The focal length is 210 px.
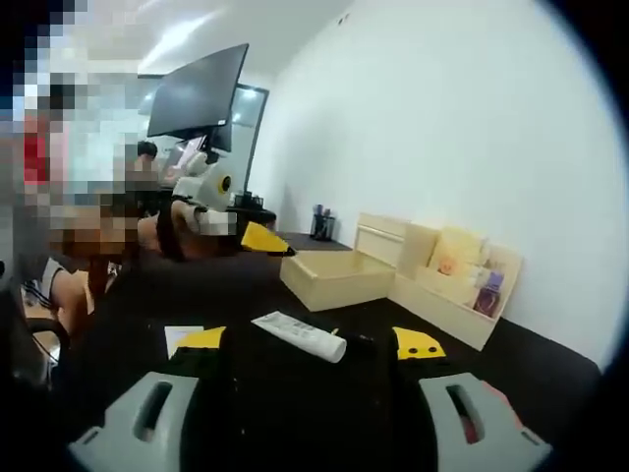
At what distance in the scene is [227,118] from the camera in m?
0.577

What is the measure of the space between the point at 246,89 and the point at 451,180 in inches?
109.10

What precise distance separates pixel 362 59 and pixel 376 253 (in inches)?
38.82

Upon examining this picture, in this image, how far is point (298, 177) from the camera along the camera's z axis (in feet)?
4.091

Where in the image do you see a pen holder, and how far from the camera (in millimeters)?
(321, 221), 839 millimeters

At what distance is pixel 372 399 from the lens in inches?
5.35

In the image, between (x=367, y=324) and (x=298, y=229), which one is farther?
(x=298, y=229)

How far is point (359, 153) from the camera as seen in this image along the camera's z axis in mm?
778

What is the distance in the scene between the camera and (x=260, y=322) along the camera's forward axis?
23.2cm

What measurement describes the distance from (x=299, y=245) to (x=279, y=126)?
143.7 cm

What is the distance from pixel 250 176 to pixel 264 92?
3.891 ft

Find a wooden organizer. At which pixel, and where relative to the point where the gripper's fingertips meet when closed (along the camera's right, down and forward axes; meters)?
(454, 285), offset (0.248, 0.036, 0.182)

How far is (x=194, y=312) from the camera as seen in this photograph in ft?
0.708

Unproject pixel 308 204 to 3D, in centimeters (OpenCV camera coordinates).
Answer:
(-2.8, -17.0, 111.4)

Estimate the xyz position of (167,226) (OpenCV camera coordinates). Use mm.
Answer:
(-182, -11, 213)

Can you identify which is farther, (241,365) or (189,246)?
(189,246)

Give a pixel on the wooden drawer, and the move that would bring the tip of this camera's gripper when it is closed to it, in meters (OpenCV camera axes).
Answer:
(332, 278), offset (0.016, 0.006, 0.162)

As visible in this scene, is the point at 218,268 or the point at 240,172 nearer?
the point at 218,268

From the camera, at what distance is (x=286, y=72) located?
1735 mm

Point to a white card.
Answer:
(178, 336)

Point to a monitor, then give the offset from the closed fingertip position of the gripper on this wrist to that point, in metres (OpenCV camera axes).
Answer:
(197,93), offset (-0.470, -0.615, 0.456)

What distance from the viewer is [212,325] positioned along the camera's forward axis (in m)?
0.202

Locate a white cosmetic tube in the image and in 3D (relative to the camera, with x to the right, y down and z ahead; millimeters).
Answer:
(300, 334), at (-14, 104, 200)
